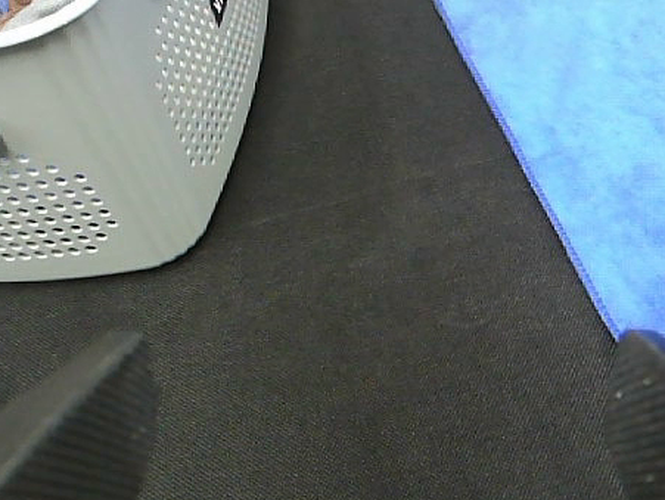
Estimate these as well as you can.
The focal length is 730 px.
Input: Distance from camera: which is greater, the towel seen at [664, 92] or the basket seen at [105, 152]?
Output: towel
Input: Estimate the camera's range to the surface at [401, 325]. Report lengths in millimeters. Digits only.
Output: 421
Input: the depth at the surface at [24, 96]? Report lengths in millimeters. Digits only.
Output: 337
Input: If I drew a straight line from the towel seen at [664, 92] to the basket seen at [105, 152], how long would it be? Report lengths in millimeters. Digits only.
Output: 373
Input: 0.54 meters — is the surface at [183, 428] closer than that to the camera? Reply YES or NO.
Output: YES
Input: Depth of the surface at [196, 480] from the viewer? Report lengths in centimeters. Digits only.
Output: 38.9
